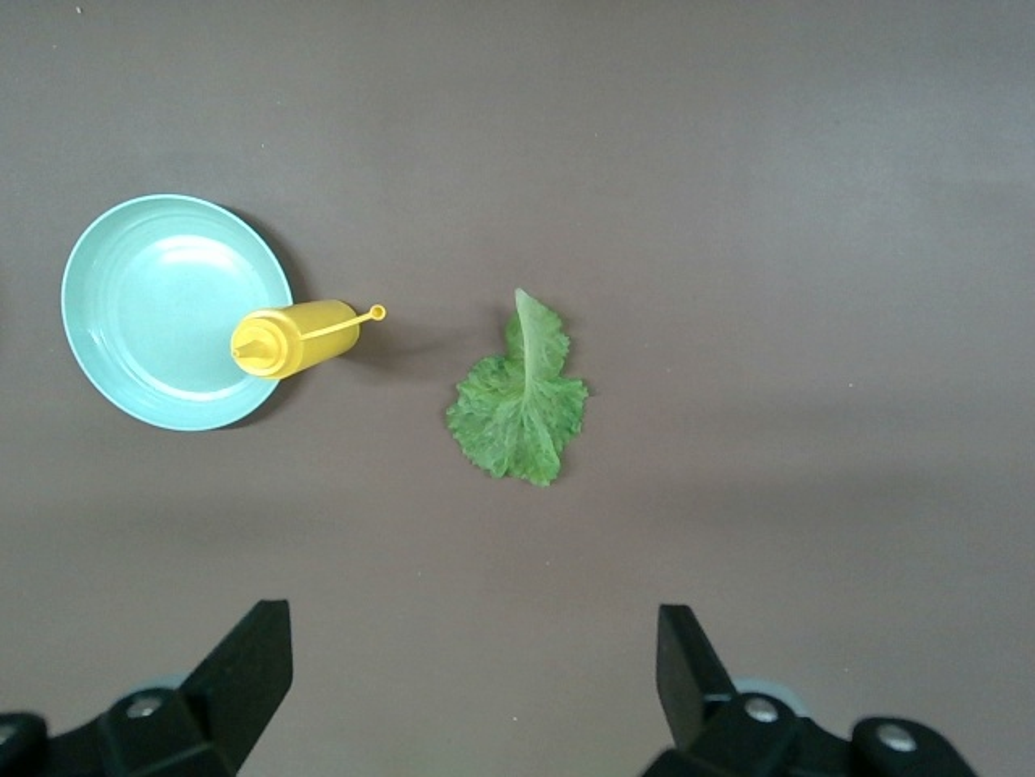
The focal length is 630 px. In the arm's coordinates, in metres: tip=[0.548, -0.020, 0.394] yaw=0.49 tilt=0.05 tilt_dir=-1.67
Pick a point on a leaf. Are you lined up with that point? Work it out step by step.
Leaf: pixel (515, 416)
Going straight down, the gripper lands at: (518, 388)
Error right in the image ≈ -0.003 m
Error up in the image ≈ -0.025 m
Image right, in the arm's axes = (cos(yaw), sin(yaw)) = (cos(0.49), sin(0.49)) = (0.882, 0.471)
Image up, in the arm's axes = (-sin(yaw), cos(yaw)) = (-0.471, 0.882)
Move = error right × image right + error up × image up = -0.003 × (0.882, 0.471) + (-0.025) × (-0.471, 0.882) = (0.009, -0.023) m
Target = tip + move = (0.548, -0.020) + (0.009, -0.023) = (0.557, -0.043) m
Distance to move = √(0.009² + (-0.023)²) = 0.025 m
Lined up (within 0.02 m)? 0.025 ≥ 0.02, so no
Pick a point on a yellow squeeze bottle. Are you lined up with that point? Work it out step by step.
Yellow squeeze bottle: pixel (278, 340)
Going straight down, the gripper lands at: (518, 388)
Error right in the image ≈ -0.150 m
Error up in the image ≈ 0.055 m
Image right, in the arm's axes = (cos(yaw), sin(yaw)) = (cos(0.49), sin(0.49)) = (0.882, 0.471)
Image up, in the arm's axes = (-sin(yaw), cos(yaw)) = (-0.471, 0.882)
Move = error right × image right + error up × image up = -0.150 × (0.882, 0.471) + 0.055 × (-0.471, 0.882) = (-0.158, -0.022) m
Target = tip + move = (0.548, -0.020) + (-0.158, -0.022) = (0.390, -0.042) m
Distance to move = √((-0.158)² + (-0.022)²) = 0.160 m
Lined up (within 0.02 m)? 0.160 ≥ 0.02, so no
